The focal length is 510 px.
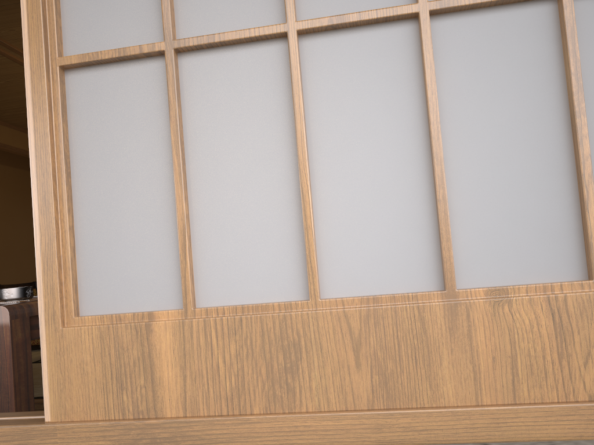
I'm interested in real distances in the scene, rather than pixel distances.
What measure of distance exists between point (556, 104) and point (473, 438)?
3.47 meters

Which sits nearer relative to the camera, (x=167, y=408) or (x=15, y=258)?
(x=167, y=408)

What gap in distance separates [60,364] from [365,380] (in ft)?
1.05

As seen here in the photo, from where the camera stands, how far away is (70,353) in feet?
1.78

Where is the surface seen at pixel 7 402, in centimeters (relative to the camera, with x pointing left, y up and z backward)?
(70, -41, -124)

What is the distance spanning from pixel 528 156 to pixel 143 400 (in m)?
3.54

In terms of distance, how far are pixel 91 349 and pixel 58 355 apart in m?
0.04

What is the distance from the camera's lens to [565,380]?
47cm

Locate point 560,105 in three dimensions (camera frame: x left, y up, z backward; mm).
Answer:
(-1649, 797, -3223)

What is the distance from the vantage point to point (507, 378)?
0.48m

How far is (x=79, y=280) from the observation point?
134 inches

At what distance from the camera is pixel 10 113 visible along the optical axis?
19.5 ft

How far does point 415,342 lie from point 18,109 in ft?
21.2

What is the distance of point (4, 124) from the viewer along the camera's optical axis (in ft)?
20.5

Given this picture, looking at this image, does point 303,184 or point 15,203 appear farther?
point 15,203

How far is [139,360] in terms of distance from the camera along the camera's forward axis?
0.53 meters

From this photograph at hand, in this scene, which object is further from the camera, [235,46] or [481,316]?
[235,46]

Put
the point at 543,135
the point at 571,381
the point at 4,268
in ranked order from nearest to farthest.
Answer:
the point at 571,381 → the point at 543,135 → the point at 4,268

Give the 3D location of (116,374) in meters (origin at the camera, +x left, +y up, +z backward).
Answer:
(0.19, -0.15, -0.53)

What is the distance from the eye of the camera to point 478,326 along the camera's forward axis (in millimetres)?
482

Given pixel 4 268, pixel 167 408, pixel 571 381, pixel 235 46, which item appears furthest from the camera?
pixel 4 268

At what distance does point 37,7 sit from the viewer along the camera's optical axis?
22.2 inches

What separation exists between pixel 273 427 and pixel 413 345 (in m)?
0.16
